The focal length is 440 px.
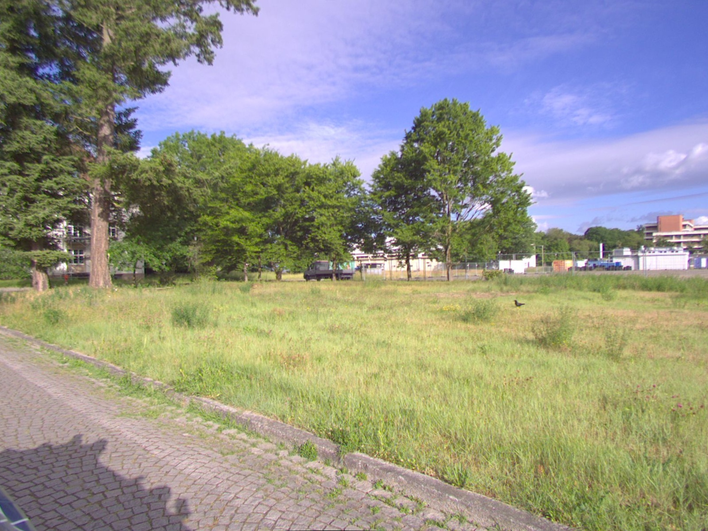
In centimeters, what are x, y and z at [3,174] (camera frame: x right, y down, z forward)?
(-1597, -403, 1941)

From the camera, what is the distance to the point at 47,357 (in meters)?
8.14

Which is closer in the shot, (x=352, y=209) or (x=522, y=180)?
(x=522, y=180)

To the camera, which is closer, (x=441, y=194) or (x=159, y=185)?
(x=159, y=185)

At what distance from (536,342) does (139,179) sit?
16917mm

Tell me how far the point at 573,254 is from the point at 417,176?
1080cm

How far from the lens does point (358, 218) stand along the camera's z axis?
33.9 meters

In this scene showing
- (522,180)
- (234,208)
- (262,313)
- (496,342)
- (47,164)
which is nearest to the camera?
(496,342)

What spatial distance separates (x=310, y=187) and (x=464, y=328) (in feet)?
90.4

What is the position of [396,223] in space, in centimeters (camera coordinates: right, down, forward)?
(271, -258, 2823)

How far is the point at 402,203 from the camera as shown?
97.0 feet

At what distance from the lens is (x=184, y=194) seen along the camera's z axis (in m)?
23.0

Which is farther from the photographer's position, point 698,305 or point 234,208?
point 234,208

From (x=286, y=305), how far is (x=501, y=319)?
272 inches

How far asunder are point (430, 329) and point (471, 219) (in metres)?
19.5

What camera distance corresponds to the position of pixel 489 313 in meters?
11.1

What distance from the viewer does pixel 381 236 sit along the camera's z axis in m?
30.5

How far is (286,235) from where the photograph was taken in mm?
38414

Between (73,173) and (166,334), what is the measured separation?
1819 centimetres

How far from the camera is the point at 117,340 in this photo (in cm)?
818

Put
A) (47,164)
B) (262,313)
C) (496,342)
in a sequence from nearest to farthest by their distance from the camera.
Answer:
(496,342) < (262,313) < (47,164)

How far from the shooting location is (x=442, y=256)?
96.6 ft

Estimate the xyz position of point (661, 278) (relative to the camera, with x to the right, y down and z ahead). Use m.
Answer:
(15.37, 0.63, 22.87)
